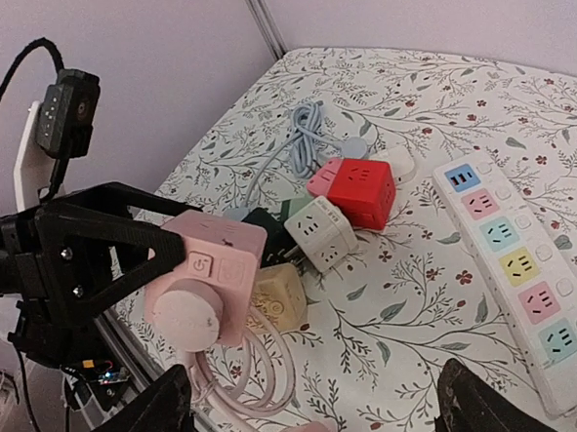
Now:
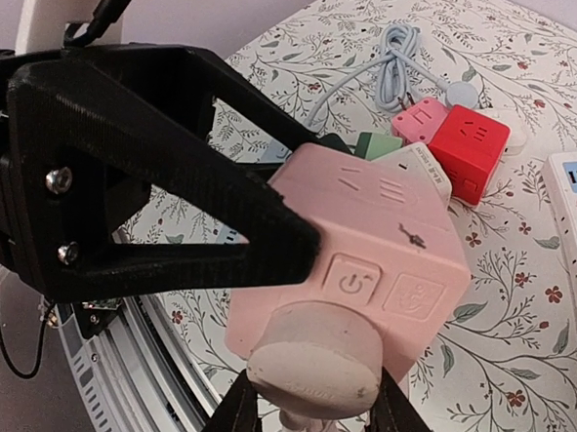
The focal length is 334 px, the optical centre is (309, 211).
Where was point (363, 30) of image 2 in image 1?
[279, 116]
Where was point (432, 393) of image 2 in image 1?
[379, 381]
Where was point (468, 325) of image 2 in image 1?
[394, 321]
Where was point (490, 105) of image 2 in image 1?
[384, 147]
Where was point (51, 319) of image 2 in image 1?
[73, 406]
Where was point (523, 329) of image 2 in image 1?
[443, 311]
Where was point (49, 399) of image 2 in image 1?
out of view
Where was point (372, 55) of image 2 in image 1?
[287, 135]
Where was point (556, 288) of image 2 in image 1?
[464, 272]
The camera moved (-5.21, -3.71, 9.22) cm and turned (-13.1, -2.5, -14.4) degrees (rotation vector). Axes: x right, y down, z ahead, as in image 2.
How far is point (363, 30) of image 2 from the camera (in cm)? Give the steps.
In image 1: (279, 116)
Lens distortion: too large to triangulate
Depth ≈ 46.0 cm
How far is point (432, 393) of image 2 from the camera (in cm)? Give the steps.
In image 1: (379, 381)
Lens distortion: too large to triangulate
Depth ≈ 22.7 cm
